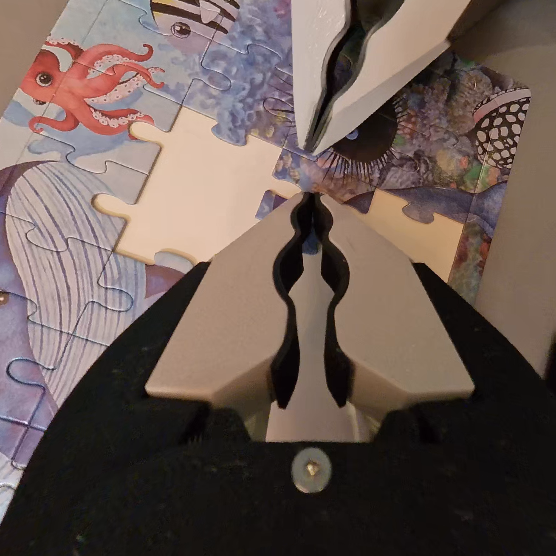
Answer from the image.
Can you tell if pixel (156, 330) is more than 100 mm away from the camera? no
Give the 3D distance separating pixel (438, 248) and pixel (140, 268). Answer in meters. It comes to 0.131 m.
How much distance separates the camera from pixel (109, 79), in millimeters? Pixel (109, 79) sits about 146 mm away.
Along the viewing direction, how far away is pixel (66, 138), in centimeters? 14.5 cm, roughly.
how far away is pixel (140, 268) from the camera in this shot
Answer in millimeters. 147 mm or so.
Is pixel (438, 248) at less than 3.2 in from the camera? no
